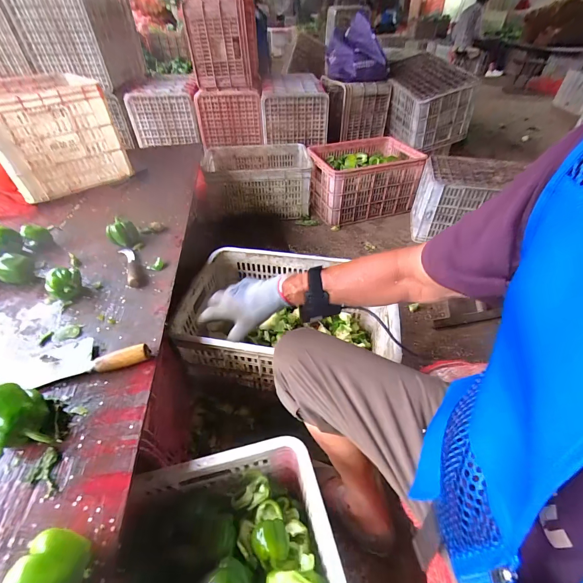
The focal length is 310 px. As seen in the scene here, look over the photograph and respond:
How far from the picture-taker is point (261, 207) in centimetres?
152.7

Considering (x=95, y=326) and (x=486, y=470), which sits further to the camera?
(x=95, y=326)

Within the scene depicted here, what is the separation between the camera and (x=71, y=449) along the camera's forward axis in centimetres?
44.4

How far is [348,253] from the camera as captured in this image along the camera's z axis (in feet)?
4.503

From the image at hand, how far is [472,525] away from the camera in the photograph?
0.229 meters

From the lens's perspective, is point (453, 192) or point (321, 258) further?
point (453, 192)

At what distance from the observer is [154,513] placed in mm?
505

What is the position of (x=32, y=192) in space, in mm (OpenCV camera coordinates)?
(-803, -308, 947)

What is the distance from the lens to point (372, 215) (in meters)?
1.515

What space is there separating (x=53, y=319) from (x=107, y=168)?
25.26 inches

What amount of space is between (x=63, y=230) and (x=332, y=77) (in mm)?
1429

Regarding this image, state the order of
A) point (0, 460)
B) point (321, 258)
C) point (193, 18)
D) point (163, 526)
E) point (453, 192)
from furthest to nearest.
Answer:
point (193, 18)
point (453, 192)
point (321, 258)
point (163, 526)
point (0, 460)

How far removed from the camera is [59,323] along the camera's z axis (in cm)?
62.0

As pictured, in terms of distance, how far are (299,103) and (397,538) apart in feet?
5.364

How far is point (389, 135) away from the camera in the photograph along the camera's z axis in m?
1.606

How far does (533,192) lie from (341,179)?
1.194 metres

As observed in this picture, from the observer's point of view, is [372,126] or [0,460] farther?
[372,126]

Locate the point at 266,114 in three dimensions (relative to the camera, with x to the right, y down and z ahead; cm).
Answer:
(-11.9, -84.9, 146.7)

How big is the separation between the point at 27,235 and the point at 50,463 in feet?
2.053

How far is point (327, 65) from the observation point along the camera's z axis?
1.508m

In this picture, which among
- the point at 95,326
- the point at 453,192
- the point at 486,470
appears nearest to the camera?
the point at 486,470

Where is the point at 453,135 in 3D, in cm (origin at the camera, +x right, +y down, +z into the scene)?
(86.1, -82.9, 162.7)

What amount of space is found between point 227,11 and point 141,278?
4.551 feet
